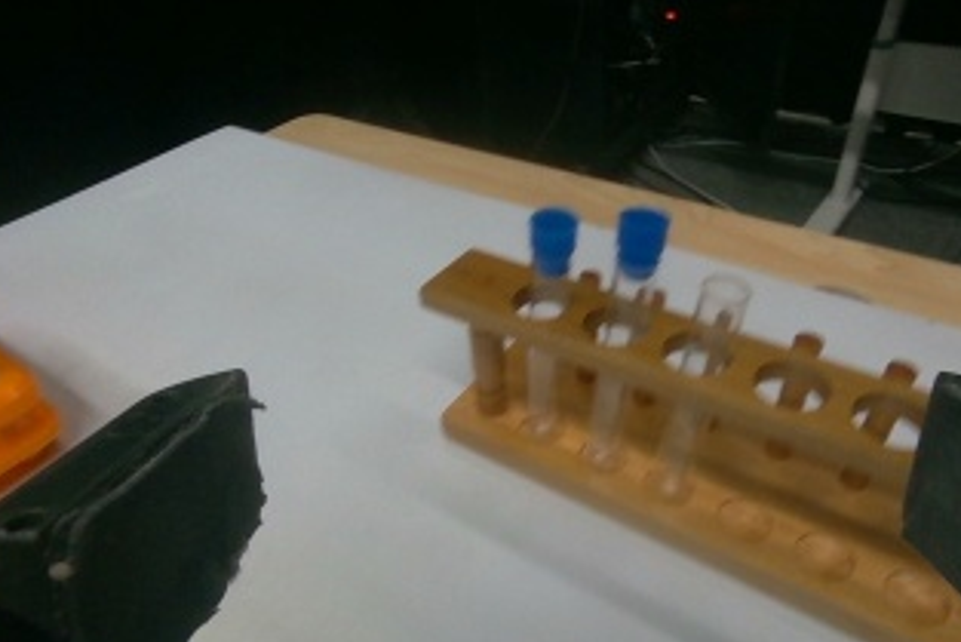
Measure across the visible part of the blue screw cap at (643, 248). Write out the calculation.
Real size ≈ 2.2 cm
Opposite edges: (643, 207), (643, 277)
Size in pixels = 277 - 207 = 70 px
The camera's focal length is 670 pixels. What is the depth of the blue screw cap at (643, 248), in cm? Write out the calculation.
Depth = focal length × real size / size in pixels = 670 × 2.2 / 70 = 21.1 cm
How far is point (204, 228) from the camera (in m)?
0.480
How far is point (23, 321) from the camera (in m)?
0.405
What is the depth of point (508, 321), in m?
0.239
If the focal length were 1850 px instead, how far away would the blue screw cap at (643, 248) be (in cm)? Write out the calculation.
Depth = focal length × real size / size in pixels = 1850 × 2.2 / 70 = 58.1 cm
